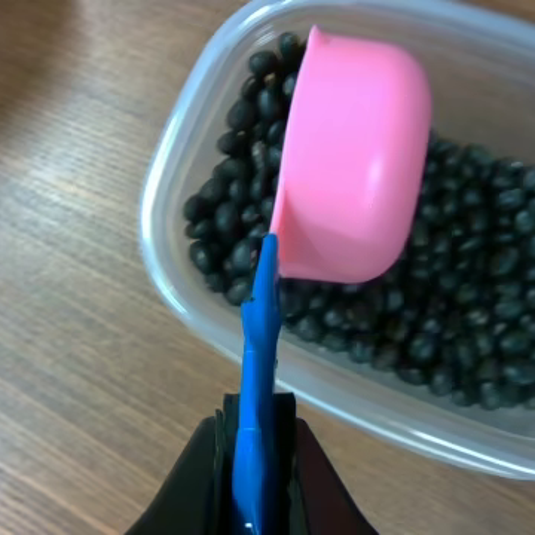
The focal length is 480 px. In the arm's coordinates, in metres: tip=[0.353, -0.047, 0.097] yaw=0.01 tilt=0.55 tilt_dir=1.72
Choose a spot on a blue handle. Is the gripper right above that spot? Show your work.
Blue handle: pixel (253, 462)
Spot straight below the gripper: (255, 443)
Gap right in the image ≈ 0.001 m
Gap up in the image ≈ 0.003 m
Image right, in the arm's axes = (cos(yaw), sin(yaw)) = (cos(0.01), sin(0.01)) = (1.000, 0.010)
Image up, in the arm's axes = (-sin(yaw), cos(yaw)) = (-0.010, 1.000)
Move = gap right × image right + gap up × image up = 0.001 × (1.000, 0.010) + 0.003 × (-0.010, 1.000) = (0.001, 0.003) m
New position = tip + move = (0.353, -0.047) + (0.001, 0.003) = (0.354, -0.044) m
Length of the move = √(0.001² + 0.003²) = 0.003 m
Lined up (within 0.02 m)? 0.003 < 0.02, so yes
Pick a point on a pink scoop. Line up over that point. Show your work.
Pink scoop: pixel (358, 119)
Spot straight below the gripper: (255, 443)
Gap right in the image ≈ 0.024 m
Gap up in the image ≈ 0.076 m
Image right, in the arm's axes = (cos(yaw), sin(yaw)) = (cos(0.01), sin(0.01)) = (1.000, 0.010)
Image up, in the arm's axes = (-sin(yaw), cos(yaw)) = (-0.010, 1.000)
Move = gap right × image right + gap up × image up = 0.024 × (1.000, 0.010) + 0.076 × (-0.010, 1.000) = (0.023, 0.076) m
New position = tip + move = (0.353, -0.047) + (0.023, 0.076) = (0.376, 0.029) m
Length of the move = √(0.023² + 0.076²) = 0.079 m
Lined up before moving (within 0.02 m)? 0.079 ≥ 0.02, so no
